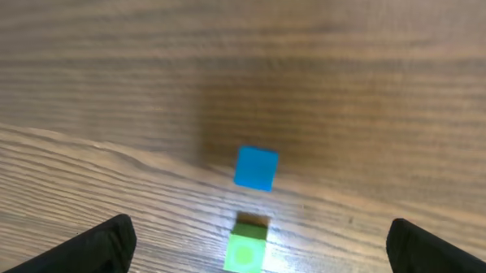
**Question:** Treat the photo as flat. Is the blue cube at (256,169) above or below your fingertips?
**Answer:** In the photo, the blue cube at (256,169) is above the fingertips.

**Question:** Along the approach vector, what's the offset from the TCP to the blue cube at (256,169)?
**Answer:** Looks like 0.083 m.

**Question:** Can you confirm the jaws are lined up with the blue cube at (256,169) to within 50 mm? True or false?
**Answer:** true

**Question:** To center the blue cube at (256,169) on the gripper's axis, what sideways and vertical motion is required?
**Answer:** The gripper should go 0.004 m left and 0.026 m down.

